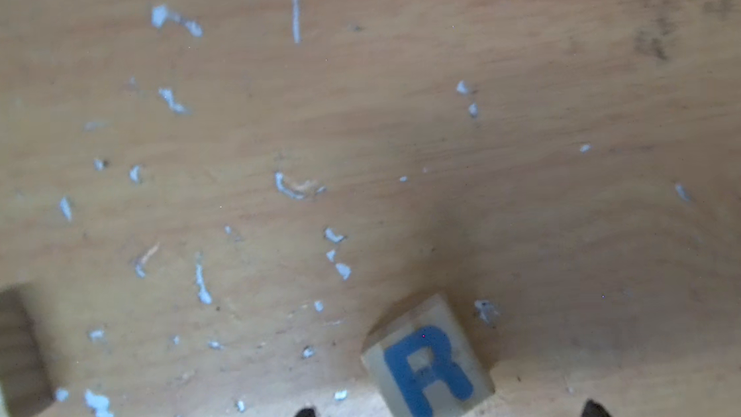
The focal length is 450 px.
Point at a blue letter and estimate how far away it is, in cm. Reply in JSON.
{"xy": [412, 380], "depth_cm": 12.7}
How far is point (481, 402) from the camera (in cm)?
12.8
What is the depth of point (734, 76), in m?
0.149
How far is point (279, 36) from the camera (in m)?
0.141
